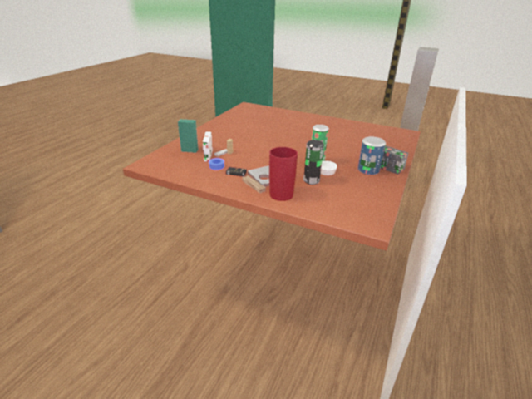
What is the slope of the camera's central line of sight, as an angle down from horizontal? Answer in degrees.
32 deg
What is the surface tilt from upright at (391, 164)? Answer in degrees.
0 deg
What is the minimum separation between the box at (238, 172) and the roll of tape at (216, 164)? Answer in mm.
25 mm
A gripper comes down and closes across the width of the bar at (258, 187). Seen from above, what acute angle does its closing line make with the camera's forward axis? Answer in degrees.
53 deg
